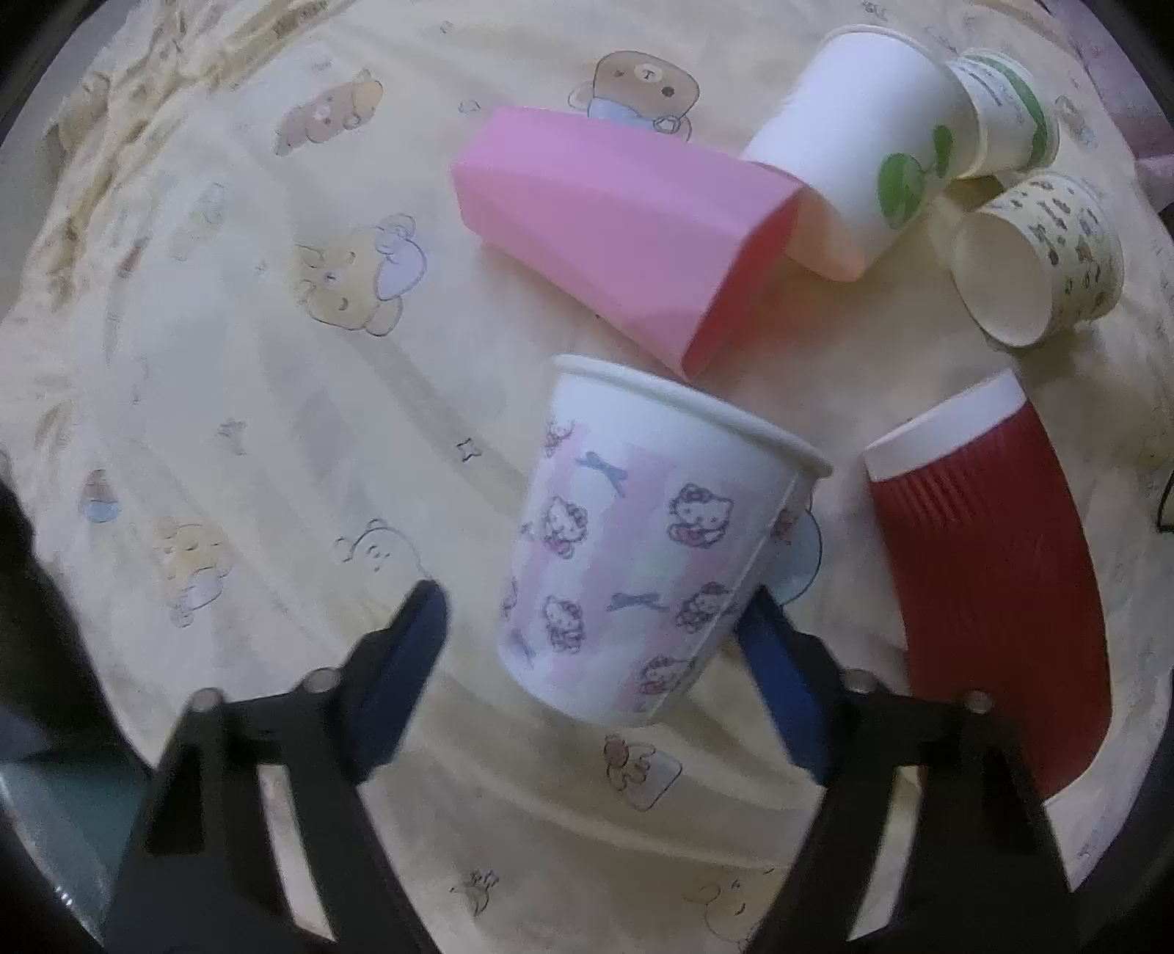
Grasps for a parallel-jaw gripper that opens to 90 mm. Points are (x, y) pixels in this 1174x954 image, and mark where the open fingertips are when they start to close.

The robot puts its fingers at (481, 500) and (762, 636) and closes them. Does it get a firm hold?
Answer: Yes

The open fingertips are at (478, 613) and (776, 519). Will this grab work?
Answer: No

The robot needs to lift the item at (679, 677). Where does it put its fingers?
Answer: [[489, 495], [774, 608]]

